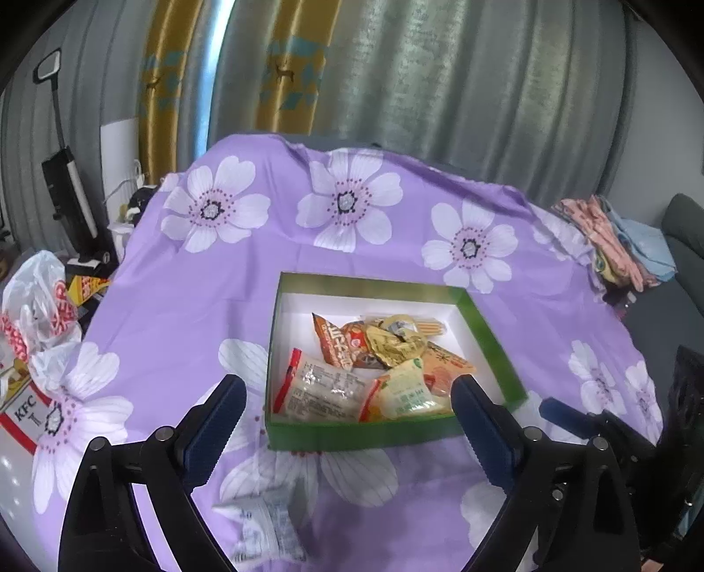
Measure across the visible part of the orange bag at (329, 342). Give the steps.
Real size ≈ 2.8 cm
Opposite edges: (320, 345), (345, 337)
Apparent size = √((345 − 320)² + (345 − 337)²) = 26 px
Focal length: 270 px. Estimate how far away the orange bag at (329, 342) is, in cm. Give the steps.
Distance = focal length × real size / apparent size = 270 × 2.8 / 26 = 29.1 cm
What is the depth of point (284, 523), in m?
0.143
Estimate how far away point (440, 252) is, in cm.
56.7
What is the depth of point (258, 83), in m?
0.693
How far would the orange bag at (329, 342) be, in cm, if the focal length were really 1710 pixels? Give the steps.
Distance = focal length × real size / apparent size = 1710 × 2.8 / 26 = 184.2 cm
